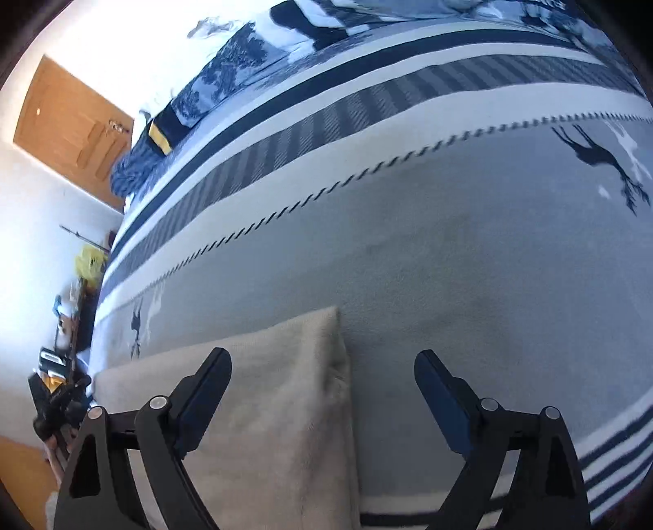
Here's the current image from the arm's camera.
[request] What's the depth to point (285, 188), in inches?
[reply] about 9.5 in
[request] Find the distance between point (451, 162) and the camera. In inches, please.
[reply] about 6.2 in
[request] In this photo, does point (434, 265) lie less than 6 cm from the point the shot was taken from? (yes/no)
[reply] no
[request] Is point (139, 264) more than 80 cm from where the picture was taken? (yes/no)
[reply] no
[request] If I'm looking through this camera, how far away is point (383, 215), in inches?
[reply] about 6.7 in
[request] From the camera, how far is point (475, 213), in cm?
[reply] about 13.8 cm
